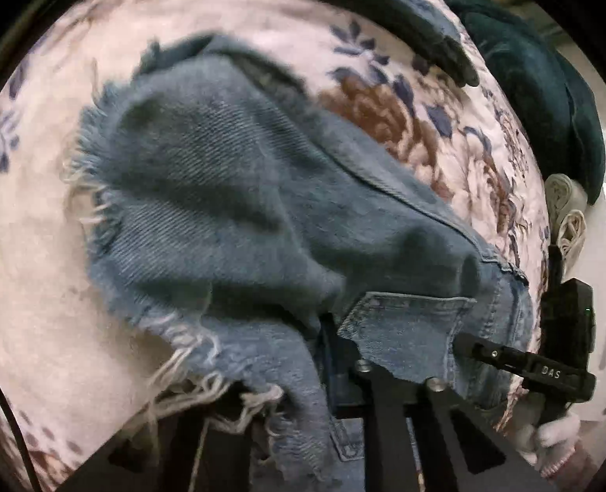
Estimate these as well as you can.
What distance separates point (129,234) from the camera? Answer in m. 0.069 meters.
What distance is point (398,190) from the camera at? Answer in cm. 12.4 centimeters.
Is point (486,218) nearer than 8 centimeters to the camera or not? No.
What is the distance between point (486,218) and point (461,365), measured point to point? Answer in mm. 162 millimeters.
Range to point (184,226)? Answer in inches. 3.0 inches.
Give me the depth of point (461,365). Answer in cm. 14.0 centimeters.
